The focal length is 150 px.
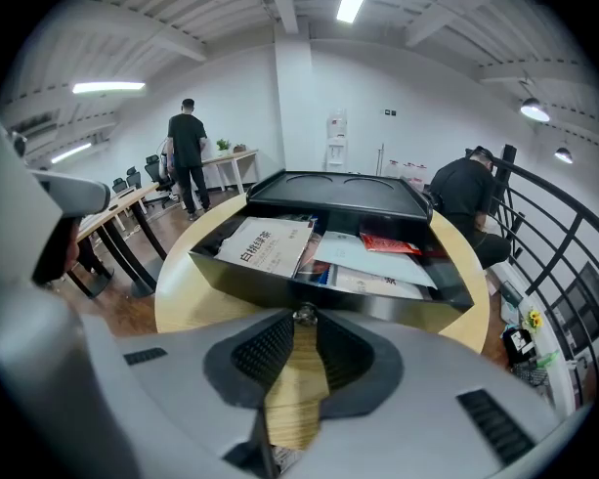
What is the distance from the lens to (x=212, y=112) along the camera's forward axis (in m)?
2.034

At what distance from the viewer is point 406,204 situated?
161mm

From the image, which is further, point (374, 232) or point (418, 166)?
point (418, 166)

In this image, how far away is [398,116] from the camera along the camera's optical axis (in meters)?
1.804

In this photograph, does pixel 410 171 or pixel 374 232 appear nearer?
pixel 374 232

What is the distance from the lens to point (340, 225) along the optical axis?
0.182 m

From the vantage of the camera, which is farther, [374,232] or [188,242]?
[188,242]

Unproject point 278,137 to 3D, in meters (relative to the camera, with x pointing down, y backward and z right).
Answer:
(-1.837, -2.329, -0.394)

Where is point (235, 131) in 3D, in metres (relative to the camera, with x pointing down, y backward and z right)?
(-2.016, -2.273, -1.218)

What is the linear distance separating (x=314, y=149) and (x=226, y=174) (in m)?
1.877

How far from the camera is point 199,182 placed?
5.839 feet

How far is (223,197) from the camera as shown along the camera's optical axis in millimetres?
2596

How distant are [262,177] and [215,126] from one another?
4.587 ft

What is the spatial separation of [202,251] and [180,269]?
10.1cm

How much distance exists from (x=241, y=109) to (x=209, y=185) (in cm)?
172.8

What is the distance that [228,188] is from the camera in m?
2.954

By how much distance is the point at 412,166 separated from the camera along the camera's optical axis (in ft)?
7.083
